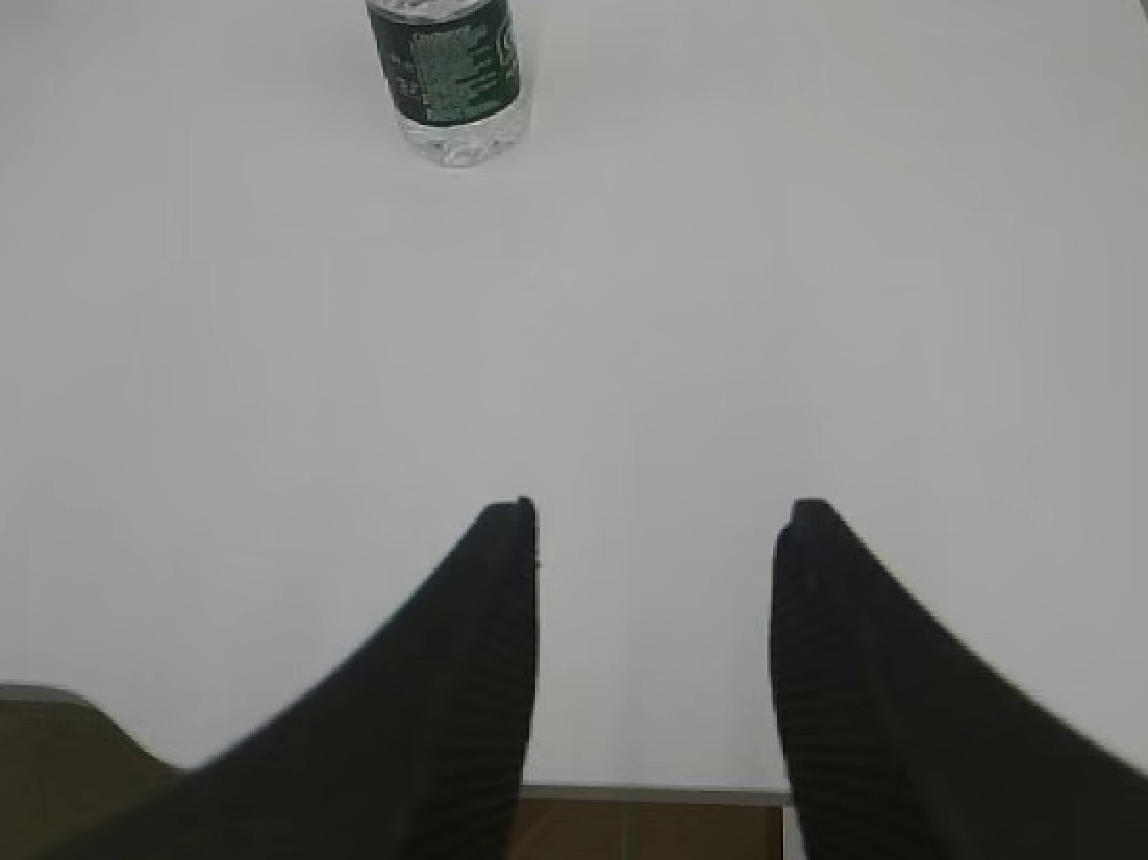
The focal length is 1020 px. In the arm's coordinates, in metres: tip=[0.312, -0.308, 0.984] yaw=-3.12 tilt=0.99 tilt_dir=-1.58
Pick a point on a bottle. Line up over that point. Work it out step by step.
Bottle: pixel (440, 26)
Spot straight below the gripper: (608, 802)
Gap right in the picture ≈ -0.069 m
Gap up in the picture ≈ 0.280 m
Picture right, in the arm's axes = (cos(yaw), sin(yaw)) = (cos(-3.12), sin(-3.12)) = (-1.000, -0.022)
Picture up, in the arm's axes = (-sin(yaw), cos(yaw)) = (0.022, -1.000)
Move = gap right × picture right + gap up × picture up = -0.069 × (-1.000, -0.022) + 0.280 × (0.022, -1.000) = (0.075, -0.278) m
Goal = tip + move = (0.312, -0.308) + (0.075, -0.278) = (0.387, -0.586) m
Length of the move = √(0.075² + (-0.278)²) = 0.288 m
Lined up to begin with (within 0.02 m)? 0.288 ≥ 0.02, so no
